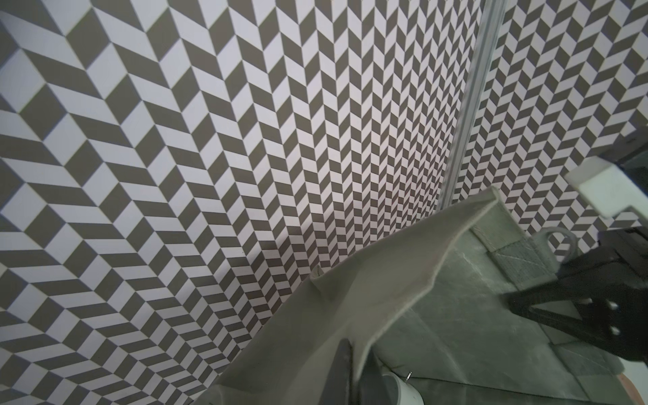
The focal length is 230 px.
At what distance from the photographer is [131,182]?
0.223 meters

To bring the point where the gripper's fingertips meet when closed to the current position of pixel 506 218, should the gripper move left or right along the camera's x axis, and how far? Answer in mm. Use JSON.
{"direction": "right", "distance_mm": 121}

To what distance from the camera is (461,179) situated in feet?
2.178

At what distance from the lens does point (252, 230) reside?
33.7 centimetres

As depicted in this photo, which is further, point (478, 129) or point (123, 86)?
point (478, 129)

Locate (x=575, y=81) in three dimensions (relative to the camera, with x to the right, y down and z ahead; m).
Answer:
(0.438, -0.235, 0.422)

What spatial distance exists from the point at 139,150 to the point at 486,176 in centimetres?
70.5

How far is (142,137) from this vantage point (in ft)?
0.701

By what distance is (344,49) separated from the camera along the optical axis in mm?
303

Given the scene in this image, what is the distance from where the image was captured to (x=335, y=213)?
1.448ft

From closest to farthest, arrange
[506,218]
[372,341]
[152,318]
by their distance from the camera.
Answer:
[372,341] < [506,218] < [152,318]

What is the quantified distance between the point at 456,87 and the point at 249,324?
630mm

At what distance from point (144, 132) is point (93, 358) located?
265mm

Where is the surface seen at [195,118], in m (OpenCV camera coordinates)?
(-0.149, -0.092, 0.233)

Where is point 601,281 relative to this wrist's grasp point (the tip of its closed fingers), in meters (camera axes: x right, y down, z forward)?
(0.178, -0.008, 0.059)

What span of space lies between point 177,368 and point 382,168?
0.483 meters

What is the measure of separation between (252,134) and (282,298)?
0.991 feet

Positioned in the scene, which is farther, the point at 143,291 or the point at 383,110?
the point at 383,110

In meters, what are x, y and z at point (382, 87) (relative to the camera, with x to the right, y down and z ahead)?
(0.071, -0.197, 0.374)

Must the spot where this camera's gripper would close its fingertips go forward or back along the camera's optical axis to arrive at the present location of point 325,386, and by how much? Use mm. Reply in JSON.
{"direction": "back", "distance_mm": 30}

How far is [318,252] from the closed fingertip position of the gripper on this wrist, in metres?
0.367

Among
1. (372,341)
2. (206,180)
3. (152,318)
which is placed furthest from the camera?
(152,318)

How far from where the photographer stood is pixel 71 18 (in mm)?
162

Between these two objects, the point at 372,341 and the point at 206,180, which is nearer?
the point at 372,341

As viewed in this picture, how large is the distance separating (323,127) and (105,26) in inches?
8.88

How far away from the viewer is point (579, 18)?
1.275 feet

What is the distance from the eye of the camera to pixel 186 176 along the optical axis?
0.251 metres
